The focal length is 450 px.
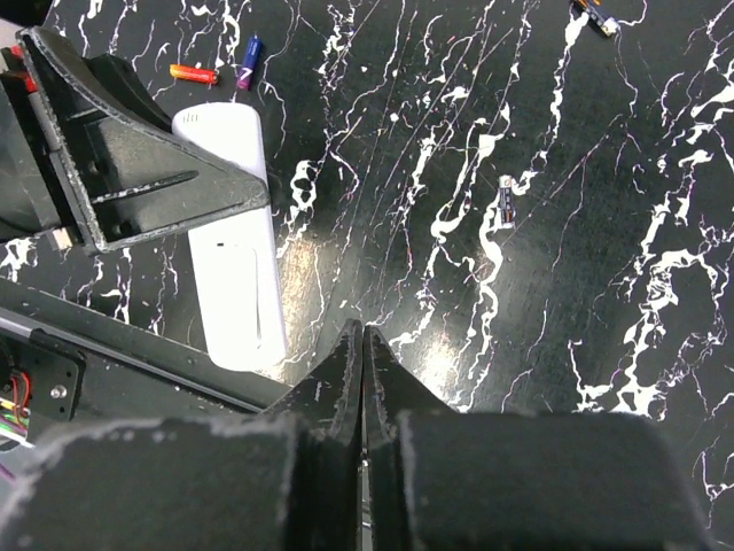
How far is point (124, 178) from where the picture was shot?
0.706 ft

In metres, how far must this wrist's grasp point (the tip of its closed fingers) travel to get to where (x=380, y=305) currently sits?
0.25

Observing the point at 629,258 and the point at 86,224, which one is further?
the point at 629,258

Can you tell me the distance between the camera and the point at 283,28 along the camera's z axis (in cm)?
38.8

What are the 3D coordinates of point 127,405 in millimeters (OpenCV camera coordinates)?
(-248, 127, 453)

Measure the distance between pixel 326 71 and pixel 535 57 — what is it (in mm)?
172

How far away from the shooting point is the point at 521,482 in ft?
0.10

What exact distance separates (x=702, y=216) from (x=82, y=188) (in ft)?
1.35

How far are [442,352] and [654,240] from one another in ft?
0.63

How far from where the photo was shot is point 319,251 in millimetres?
402

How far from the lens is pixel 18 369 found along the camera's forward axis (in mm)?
461

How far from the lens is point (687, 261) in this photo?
0.35 meters

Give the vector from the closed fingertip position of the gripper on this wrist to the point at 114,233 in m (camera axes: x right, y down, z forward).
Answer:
(-0.120, -0.041, 0.062)

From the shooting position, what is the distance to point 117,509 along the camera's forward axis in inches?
1.19

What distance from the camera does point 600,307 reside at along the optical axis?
1.188 ft

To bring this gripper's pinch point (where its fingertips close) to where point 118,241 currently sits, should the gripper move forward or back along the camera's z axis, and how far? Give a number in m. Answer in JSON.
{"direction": "forward", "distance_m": 0.059}

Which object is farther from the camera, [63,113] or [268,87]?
[268,87]

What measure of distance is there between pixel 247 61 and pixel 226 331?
0.27 m

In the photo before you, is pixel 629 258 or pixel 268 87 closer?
pixel 629 258

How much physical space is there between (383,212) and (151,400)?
0.975 ft

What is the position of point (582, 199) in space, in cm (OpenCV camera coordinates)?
(16.8, -6.5, 35.7)

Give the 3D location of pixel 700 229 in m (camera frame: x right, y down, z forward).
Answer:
(0.254, -0.040, 0.343)

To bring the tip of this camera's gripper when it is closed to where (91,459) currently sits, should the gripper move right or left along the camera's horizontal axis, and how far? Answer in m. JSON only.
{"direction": "left", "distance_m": 0.019}

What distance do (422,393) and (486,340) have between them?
305 mm

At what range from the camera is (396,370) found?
0.341 feet

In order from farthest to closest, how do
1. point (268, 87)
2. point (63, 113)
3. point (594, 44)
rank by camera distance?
point (268, 87)
point (594, 44)
point (63, 113)

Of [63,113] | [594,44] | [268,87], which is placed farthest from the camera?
[268,87]
